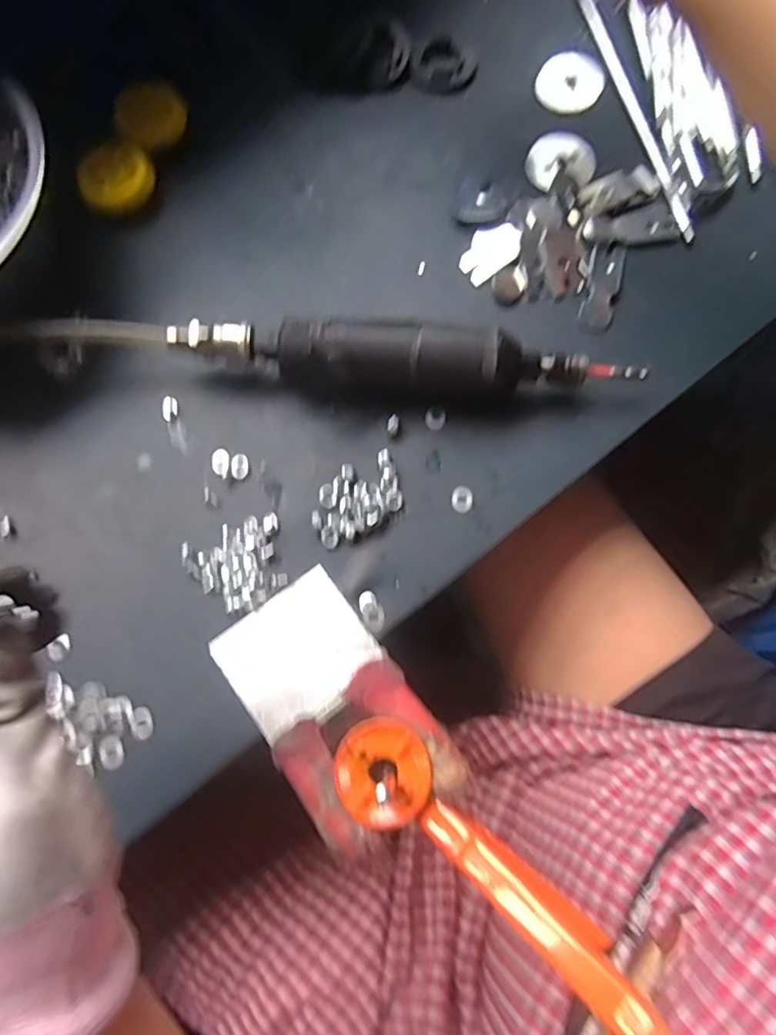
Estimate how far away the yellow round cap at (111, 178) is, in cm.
38.7
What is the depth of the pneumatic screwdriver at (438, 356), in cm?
34.2
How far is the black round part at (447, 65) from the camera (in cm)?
42.2
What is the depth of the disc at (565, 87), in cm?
42.0
